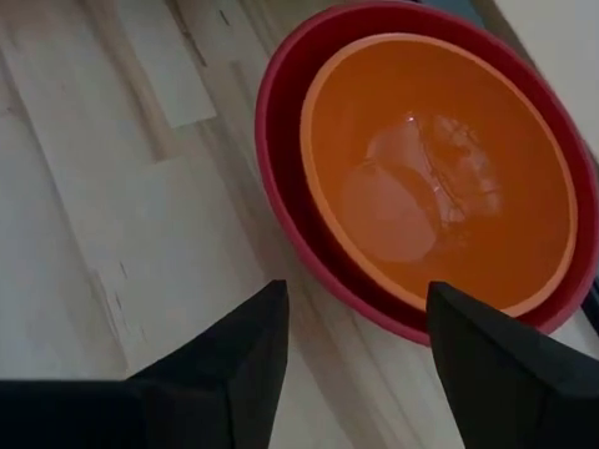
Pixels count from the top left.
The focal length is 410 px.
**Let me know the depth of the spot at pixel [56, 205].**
29.0 centimeters.

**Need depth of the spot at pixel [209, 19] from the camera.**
37.8 centimeters.

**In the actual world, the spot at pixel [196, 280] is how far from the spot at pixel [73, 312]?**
8.0 centimeters.

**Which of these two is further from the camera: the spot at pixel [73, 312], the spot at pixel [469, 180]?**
The spot at pixel [469, 180].

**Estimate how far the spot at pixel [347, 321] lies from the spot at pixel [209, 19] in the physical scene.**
29.9 centimeters.

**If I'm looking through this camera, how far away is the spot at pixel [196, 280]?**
29.5 centimeters.

